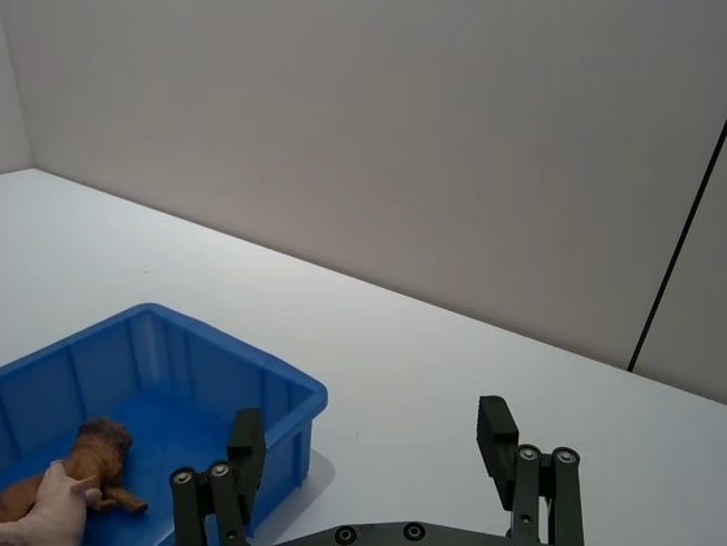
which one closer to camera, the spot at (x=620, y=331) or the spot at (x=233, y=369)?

The spot at (x=233, y=369).

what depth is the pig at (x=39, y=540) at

0.240 meters.

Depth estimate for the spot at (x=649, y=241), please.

0.439 meters.

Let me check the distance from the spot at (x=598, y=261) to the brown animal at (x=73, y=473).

0.440 meters.

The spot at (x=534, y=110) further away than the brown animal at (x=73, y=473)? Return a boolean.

True

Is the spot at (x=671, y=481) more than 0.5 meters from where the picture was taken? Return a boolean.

False

